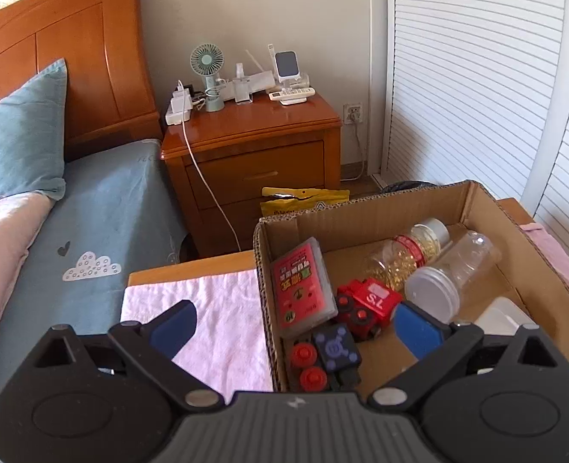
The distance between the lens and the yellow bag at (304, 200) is 89.1 cm.
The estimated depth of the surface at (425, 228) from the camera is 29.5 cm.
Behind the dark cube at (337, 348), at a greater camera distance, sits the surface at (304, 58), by 80.7 cm.
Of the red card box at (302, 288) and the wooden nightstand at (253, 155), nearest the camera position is the red card box.
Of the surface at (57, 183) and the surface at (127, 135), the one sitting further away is the surface at (127, 135).
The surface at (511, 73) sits 51.0 cm from the camera.
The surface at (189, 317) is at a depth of 12.9 cm.
